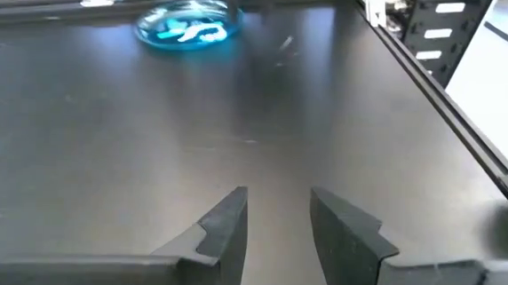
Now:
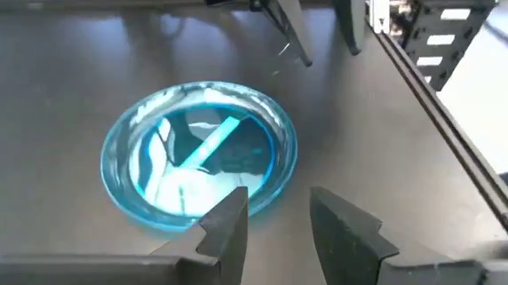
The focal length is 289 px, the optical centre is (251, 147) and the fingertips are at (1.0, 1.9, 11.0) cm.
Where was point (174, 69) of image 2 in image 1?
[182, 67]
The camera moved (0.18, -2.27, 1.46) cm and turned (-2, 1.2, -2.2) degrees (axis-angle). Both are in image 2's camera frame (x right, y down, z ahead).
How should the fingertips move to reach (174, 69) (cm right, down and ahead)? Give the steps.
Same point in image 1: (182, 67)
Lens distortion: small
Corrected for the turn = (182, 67) rotated by (2, -1.2, 2.2) degrees = (178, 53)
Disparity in y = 53 − 69 = -16 px
Pixels from centre = 53 − 147 = -94 px
Depth = (focal length × move down − pixels from centre × move ahead) / disparity = (289 × (-2.27) − (-94) × 1.46) / (-16) = (-656.03 − (-137.24)) / (-16) = -518.79 / (-16) = 32.4 cm
Right of the camera = (x − centre x) × depth / focal length = (174 − 251) × 32.4 / 289 = -8.6 cm
Down from the camera = (y − centre y) × depth / focal length = (69 − 147) × 32.4 / 289 = -8.7 cm
Offset = (right, down, depth) − fingertips = (-8.6, -8.7, 32.4) − (1.0, 1.9, 11.0) = (-9.6, -10.6, 21.4) cm
Between the fingers? no
